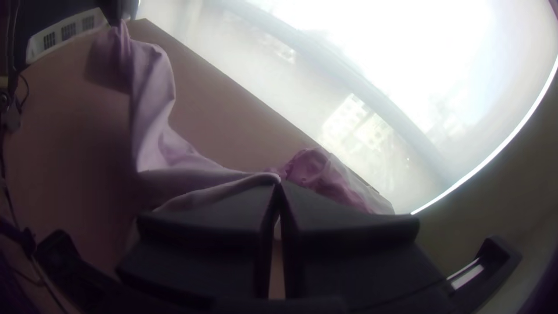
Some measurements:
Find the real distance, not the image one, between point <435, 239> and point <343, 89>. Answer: 0.719 m
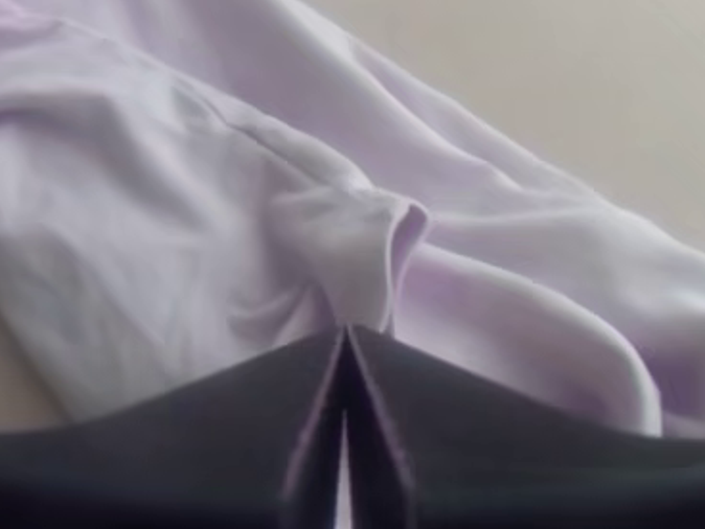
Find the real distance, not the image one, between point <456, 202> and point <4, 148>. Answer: 0.171 m
